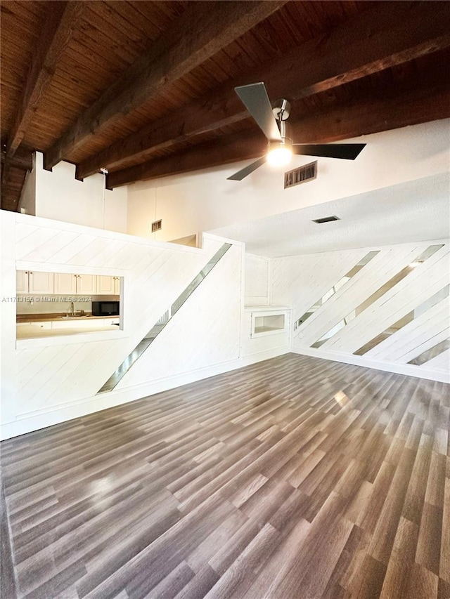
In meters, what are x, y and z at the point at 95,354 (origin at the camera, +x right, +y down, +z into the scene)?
(-1.62, 0.69, 3.05)

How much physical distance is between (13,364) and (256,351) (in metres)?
4.10

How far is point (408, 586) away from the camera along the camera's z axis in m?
1.27

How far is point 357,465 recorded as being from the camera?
2.18 m

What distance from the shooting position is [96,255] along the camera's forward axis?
3000 millimetres

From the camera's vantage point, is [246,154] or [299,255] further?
[299,255]

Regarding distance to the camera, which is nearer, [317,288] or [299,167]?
[299,167]

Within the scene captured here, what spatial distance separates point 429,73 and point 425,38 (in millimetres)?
726

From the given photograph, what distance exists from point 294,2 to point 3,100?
10.8ft

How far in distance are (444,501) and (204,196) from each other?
4408 mm

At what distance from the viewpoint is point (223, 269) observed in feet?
14.9

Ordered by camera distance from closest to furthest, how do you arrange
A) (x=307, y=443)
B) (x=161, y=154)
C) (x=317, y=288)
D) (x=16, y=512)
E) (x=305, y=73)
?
(x=16, y=512)
(x=305, y=73)
(x=307, y=443)
(x=161, y=154)
(x=317, y=288)

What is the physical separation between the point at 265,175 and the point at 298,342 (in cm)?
428

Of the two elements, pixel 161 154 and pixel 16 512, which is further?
pixel 161 154

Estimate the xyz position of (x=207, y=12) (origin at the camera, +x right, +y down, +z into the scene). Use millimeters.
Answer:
(-114, -1904, 1618)

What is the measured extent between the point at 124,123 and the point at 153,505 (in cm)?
417

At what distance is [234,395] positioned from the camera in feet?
11.8

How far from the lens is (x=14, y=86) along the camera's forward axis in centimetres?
264

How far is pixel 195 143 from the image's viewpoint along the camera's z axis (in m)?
3.62

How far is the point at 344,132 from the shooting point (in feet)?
8.13

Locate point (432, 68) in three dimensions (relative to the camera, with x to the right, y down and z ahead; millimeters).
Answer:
(1715, -1916, 2020)

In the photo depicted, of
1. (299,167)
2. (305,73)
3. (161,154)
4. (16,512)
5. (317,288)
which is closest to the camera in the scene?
(16,512)

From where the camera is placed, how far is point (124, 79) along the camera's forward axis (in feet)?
7.79
